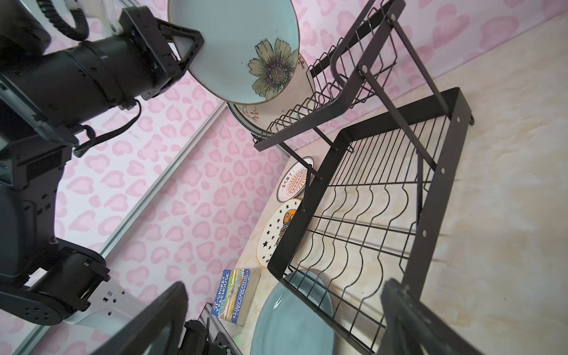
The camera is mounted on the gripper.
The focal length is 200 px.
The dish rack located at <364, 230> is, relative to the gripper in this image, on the right.
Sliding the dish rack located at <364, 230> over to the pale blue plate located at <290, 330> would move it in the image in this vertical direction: down.
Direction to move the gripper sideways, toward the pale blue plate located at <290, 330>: right.
